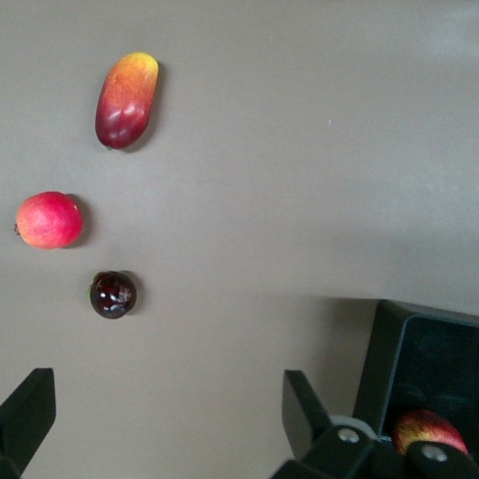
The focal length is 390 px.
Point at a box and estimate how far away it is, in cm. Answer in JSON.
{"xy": [427, 361], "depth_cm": 48.7}
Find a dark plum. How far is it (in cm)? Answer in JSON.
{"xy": [113, 289], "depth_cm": 49.0}
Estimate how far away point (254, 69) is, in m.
0.486
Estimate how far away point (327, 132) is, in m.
0.480
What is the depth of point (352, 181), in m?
0.481
